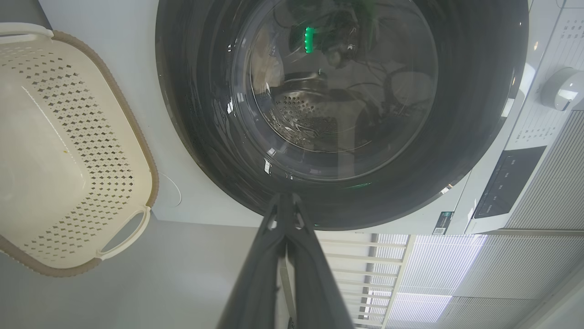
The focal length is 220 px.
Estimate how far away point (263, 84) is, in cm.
33.2
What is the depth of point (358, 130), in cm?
34.4
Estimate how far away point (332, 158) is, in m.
0.369
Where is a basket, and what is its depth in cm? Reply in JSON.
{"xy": [80, 178], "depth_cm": 40.3}
